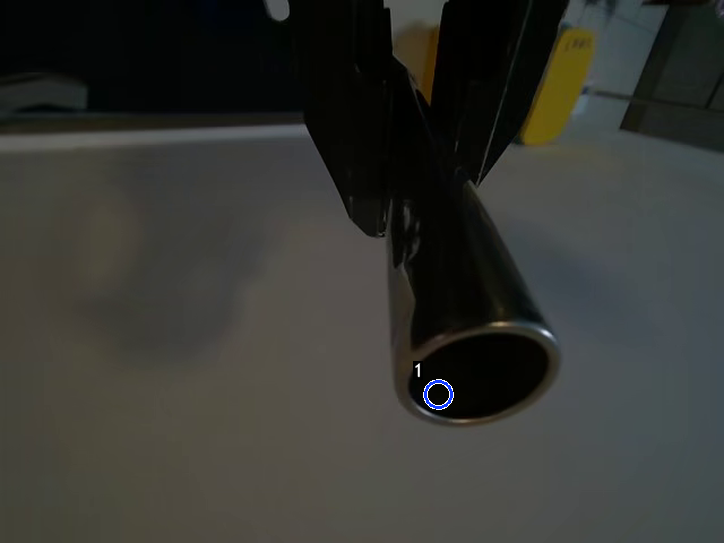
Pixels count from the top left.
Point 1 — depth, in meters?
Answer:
About 0.068 m.
